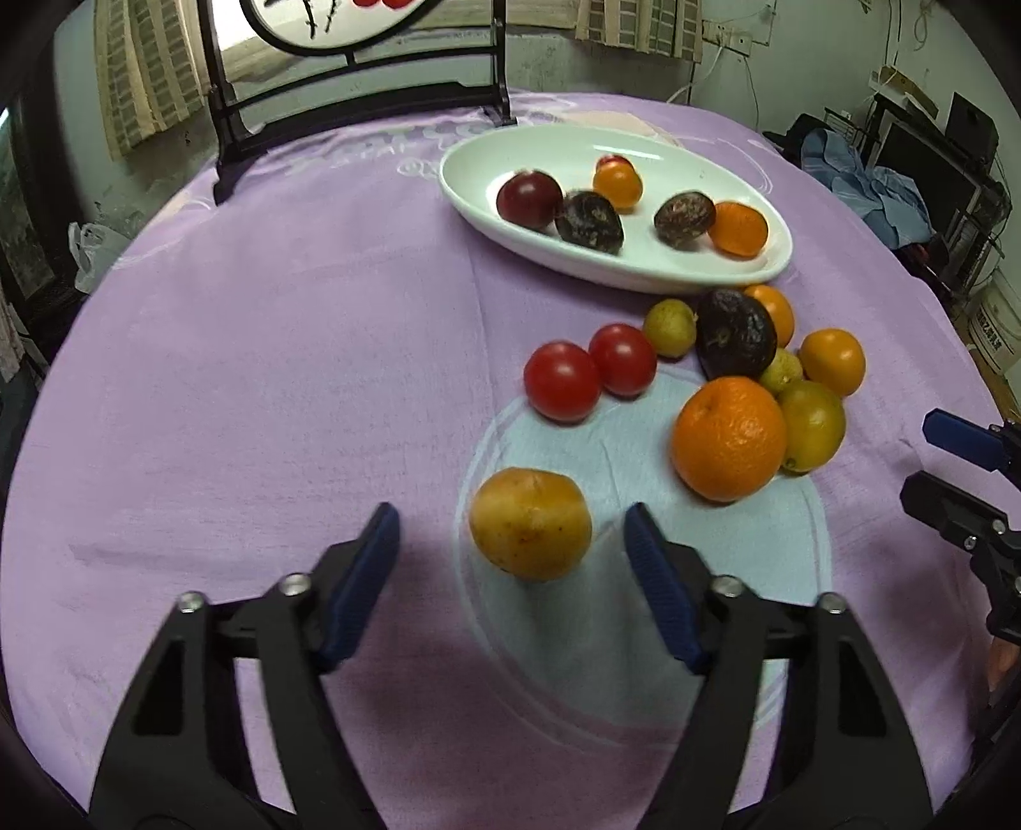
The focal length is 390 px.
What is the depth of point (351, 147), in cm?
34.4
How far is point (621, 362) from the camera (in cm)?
15.1
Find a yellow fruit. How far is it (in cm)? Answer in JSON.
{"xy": [529, 521], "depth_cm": 10.2}
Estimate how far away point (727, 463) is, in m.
0.115
